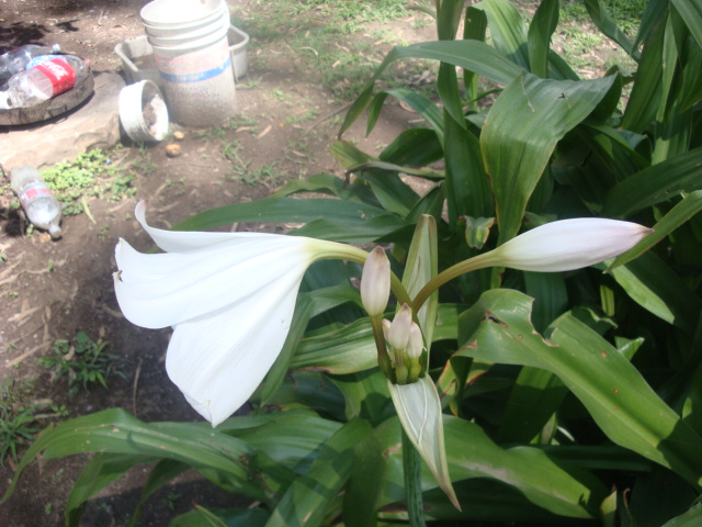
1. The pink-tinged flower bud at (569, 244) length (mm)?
84 mm
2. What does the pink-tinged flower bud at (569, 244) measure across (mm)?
26 mm
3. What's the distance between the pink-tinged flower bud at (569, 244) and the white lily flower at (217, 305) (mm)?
186 mm
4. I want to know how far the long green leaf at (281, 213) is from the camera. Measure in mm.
743 mm
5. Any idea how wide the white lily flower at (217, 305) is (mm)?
114 mm
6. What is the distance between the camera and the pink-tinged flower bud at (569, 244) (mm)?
453 mm
